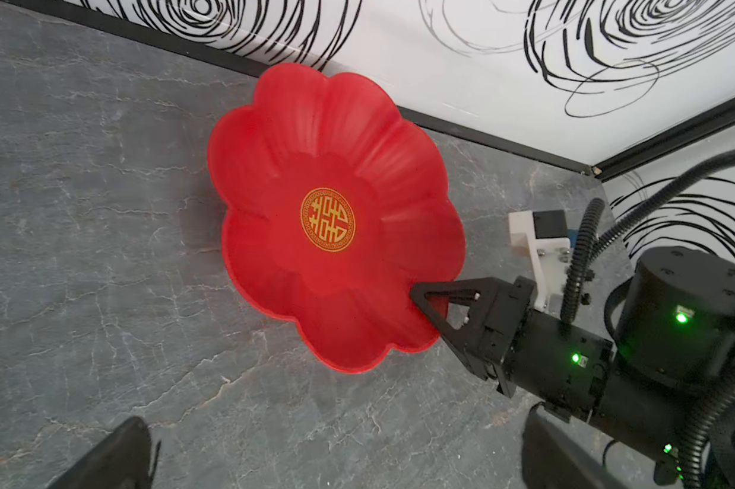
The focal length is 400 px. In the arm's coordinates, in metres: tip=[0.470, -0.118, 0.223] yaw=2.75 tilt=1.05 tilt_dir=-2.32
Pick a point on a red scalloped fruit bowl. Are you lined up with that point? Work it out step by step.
Red scalloped fruit bowl: pixel (344, 227)
Spot straight below the gripper: (167, 429)
Offset right in the picture ≈ 0.132 m
Offset up in the picture ≈ 0.162 m
Picture right, in the arm's axes = (cos(yaw), sin(yaw)) = (cos(2.75), sin(2.75)) = (-0.924, 0.382)
Picture up, in the arm's axes = (-sin(yaw), cos(yaw)) = (-0.382, -0.924)
Move = offset right × picture right + offset up × picture up = 0.132 × (-0.924, 0.382) + 0.162 × (-0.382, -0.924) = (-0.184, -0.099) m
Target = tip + move = (0.470, -0.118) + (-0.184, -0.099) = (0.286, -0.217) m
Length of the move = √((-0.184)² + (-0.099)²) = 0.209 m
Lined up (within 0.02 m)? 0.209 ≥ 0.02, so no
